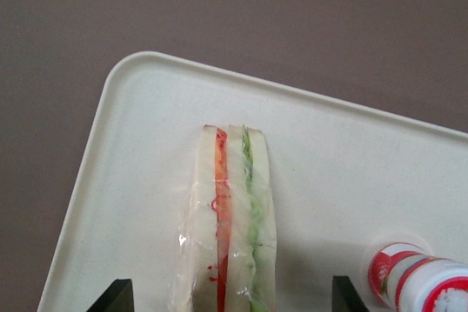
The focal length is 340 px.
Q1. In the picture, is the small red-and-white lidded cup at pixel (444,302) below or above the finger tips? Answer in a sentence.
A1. The small red-and-white lidded cup at pixel (444,302) appears below the finger tips in the picture.

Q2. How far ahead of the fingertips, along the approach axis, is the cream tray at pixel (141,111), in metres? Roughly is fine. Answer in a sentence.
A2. For the fingertips to be even with the cream tray at pixel (141,111), the arm must advance 0.12 metres.

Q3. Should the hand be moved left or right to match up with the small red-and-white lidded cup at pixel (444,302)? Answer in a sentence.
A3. With the gripper as reference, the small red-and-white lidded cup at pixel (444,302) sits to the right.

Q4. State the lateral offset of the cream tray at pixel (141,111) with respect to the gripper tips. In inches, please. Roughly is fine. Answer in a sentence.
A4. Lining my fingers up with the cream tray at pixel (141,111) takes a sideways move of 3 inches to the left.

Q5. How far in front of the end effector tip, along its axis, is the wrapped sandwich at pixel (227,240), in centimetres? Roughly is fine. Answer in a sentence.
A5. In the pointing direction, the distance still to close between the jaws and the wrapped sandwich at pixel (227,240) is 1 centimetre.

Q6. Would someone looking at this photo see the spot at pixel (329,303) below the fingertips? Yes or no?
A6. Yes.

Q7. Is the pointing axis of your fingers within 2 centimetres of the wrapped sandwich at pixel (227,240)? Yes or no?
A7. yes

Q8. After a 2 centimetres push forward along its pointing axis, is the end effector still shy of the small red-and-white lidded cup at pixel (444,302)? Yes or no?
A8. no

